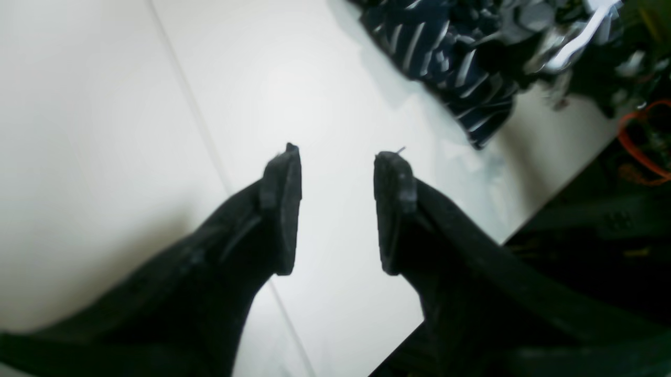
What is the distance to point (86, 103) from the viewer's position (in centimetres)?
20.8

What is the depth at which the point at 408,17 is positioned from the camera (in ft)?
1.065

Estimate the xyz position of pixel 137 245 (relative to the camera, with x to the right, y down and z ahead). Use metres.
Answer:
(-0.143, 0.038, 0.199)

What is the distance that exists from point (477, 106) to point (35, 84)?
427 millimetres

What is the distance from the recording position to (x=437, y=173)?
1.125 feet

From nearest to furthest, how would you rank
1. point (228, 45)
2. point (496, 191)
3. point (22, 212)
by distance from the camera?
point (22, 212), point (228, 45), point (496, 191)

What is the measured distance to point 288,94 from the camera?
28.1cm

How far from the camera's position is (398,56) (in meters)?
0.345

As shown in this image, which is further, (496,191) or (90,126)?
(496,191)

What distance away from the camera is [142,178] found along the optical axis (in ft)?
0.693

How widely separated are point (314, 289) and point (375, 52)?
0.281 m

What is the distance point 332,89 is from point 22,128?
0.808 feet

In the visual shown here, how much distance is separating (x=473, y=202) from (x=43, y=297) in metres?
0.399

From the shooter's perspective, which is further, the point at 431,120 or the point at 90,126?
the point at 431,120

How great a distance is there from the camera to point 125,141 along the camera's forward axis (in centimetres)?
21.2

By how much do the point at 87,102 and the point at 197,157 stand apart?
8.4 cm

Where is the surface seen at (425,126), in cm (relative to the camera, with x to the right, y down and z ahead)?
(10.4, -8.0, 35.2)

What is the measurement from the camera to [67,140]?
198 mm

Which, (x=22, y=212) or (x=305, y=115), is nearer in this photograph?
(x=22, y=212)

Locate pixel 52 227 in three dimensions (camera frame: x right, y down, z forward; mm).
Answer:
(-188, 24, 183)

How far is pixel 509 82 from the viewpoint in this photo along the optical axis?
346 mm

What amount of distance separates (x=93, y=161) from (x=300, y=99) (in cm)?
17.5

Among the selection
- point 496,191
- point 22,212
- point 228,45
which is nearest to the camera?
point 22,212
